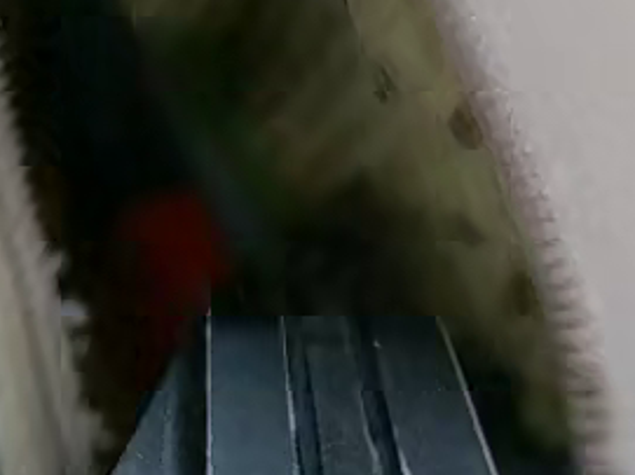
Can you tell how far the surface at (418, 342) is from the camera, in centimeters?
Depth: 7.5 cm.
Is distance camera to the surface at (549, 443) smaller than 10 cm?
Yes.
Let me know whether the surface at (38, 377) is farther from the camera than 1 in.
Yes.
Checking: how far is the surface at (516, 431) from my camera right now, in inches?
Looks like 2.9 in.
